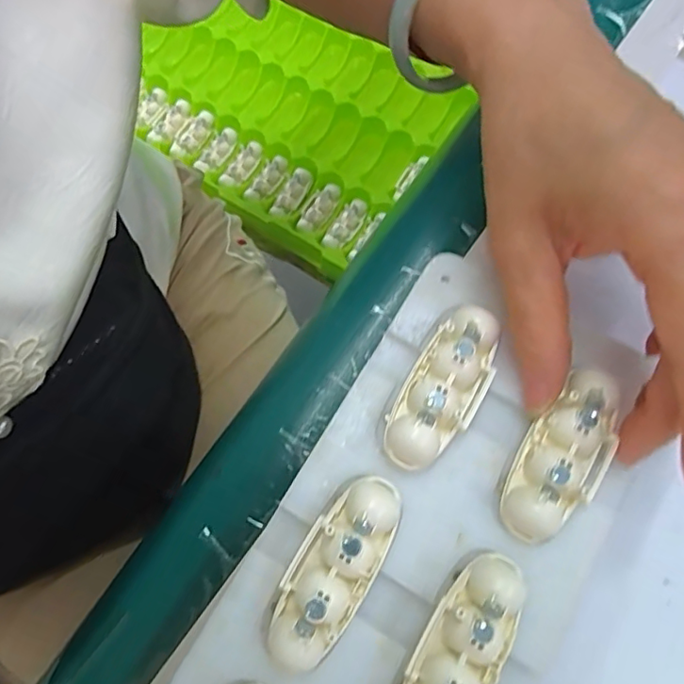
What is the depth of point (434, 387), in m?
0.188
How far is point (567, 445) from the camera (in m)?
0.179
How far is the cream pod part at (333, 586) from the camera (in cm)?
18.0
